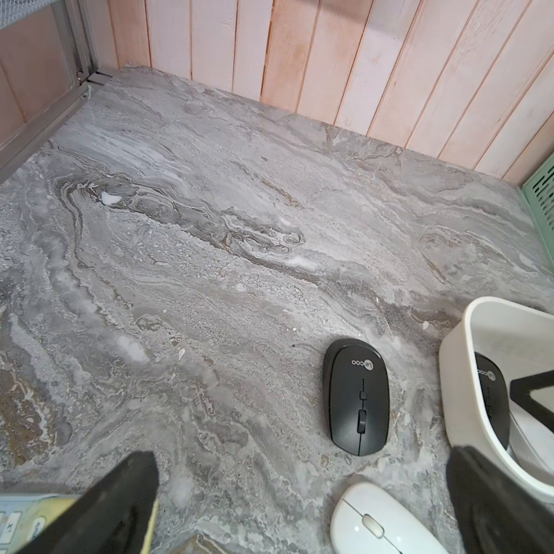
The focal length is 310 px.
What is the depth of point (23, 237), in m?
0.30
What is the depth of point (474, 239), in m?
0.47
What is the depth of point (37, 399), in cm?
22.9
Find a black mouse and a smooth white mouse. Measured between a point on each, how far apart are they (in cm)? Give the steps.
Black mouse: at (354, 370), depth ≈ 27.2 cm
Smooth white mouse: at (372, 526), depth ≈ 23.3 cm
Gap in the image plane ≈ 10.0 cm
Depth gap = 27.2 - 23.3 = 3.9 cm
Straight-line distance = √(gap in the image plane² + depth gap²) = √(10.0² + 3.9²) = 10.7 cm
